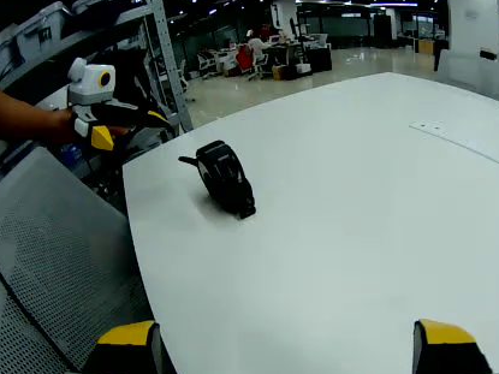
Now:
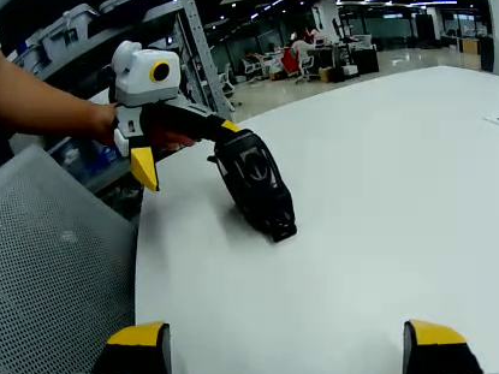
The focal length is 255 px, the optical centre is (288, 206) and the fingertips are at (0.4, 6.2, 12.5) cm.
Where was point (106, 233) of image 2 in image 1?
[103, 222]
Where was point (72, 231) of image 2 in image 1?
[78, 220]
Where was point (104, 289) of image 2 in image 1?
[109, 270]
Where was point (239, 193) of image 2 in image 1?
[215, 186]
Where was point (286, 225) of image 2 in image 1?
[249, 207]
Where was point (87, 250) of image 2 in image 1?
[91, 236]
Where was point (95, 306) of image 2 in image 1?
[106, 281]
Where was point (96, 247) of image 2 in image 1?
[98, 233]
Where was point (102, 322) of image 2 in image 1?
[113, 294]
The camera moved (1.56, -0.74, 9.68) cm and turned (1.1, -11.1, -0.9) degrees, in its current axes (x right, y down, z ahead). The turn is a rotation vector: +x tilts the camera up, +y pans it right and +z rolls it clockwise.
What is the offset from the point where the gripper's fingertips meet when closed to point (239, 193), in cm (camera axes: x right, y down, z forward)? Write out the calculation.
In image 1: (215, 186)
Lens distortion: too large to triangulate
Depth by eye ≈ 22.4 cm
Right of the camera = (x - centre x) · depth / focal length = (239 - 288) · 22.4 / 255 = -4.3 cm
Down from the camera = (y - centre y) · depth / focal length = (193 - 206) · 22.4 / 255 = -1.1 cm
From the fingertips = (right, down, depth) - fingertips = (-4.3, -1.1, 22.4) - (0.4, 6.2, 12.5) = (-4.7, -7.3, 9.9) cm
Between the fingers? no
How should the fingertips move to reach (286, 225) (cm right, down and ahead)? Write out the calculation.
In image 1: (249, 207)
Lens distortion: too large to triangulate
Depth by eye ≈ 22.5 cm
Right of the camera = (x - centre x) · depth / focal length = (286 - 288) · 22.5 / 255 = -0.2 cm
Down from the camera = (y - centre y) · depth / focal length = (225 - 206) · 22.5 / 255 = 1.7 cm
From the fingertips = (right, down, depth) - fingertips = (-0.2, 1.7, 22.5) - (0.4, 6.2, 12.5) = (-0.6, -4.5, 10.0) cm
Between the fingers? no
